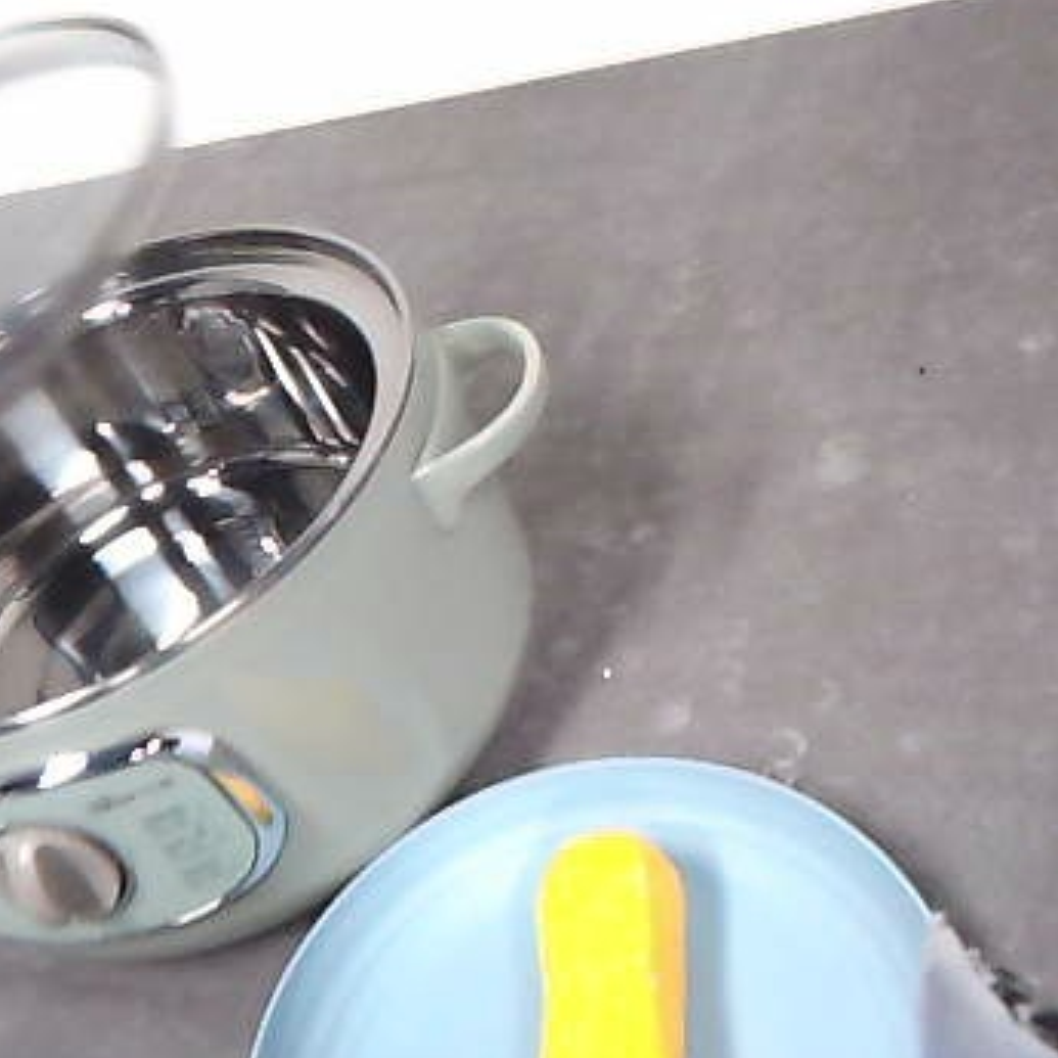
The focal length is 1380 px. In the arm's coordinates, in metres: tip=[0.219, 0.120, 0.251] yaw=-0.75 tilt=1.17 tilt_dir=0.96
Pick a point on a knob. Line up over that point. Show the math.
Knob: at (50, 872)
Where the gripper would land: below the picture
Gap right in the picture ≈ -0.167 m
Gap up in the picture ≈ 0.167 m
Picture right, in the arm's axes = (cos(yaw), sin(yaw)) = (cos(-0.75), sin(-0.75)) = (0.732, -0.682)
Picture up, in the arm's axes = (-sin(yaw), cos(yaw)) = (0.682, 0.732)
Move = gap right · picture right + gap up · picture up = -0.167 · (0.732, -0.682) + 0.167 · (0.682, 0.732) = (-0.008, 0.236) m
Target = tip + move = (0.219, 0.120) + (-0.008, 0.236) = (0.211, 0.356) m
Length of the move = √((-0.008)² + 0.236²) = 0.236 m
Already lined up (within 0.02 m)? 0.236 ≥ 0.02, so no
